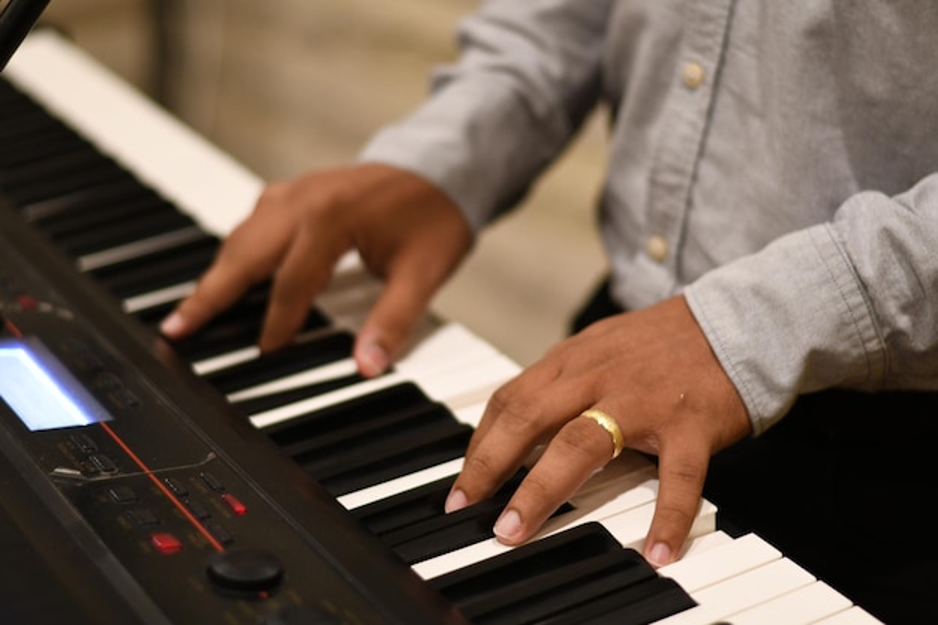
Input: Work out how far the black knob at (244,571) is from the black piano key at (384,441). Tell me briefly.
Output: It comes to 0.150 m.
Input: Of the black knob at (244,571) and the white piano key at (430,385), which has the smaller depth? Tell me briefly.
Output: The black knob is in front.
Input: The black piano key at (384,441): how long? Tell me briefly.
Output: About 0.088 m, I think.
